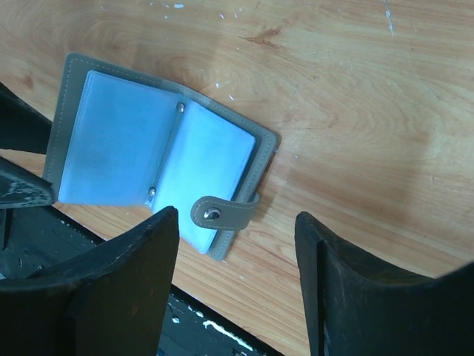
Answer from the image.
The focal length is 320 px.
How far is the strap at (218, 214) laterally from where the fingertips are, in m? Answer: I'd say 0.012 m left.
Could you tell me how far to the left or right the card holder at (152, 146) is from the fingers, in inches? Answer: Probably 2.5 in left.
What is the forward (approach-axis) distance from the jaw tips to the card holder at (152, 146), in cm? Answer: It's 8.1 cm.
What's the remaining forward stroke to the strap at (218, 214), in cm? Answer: About 2.3 cm, forward only.
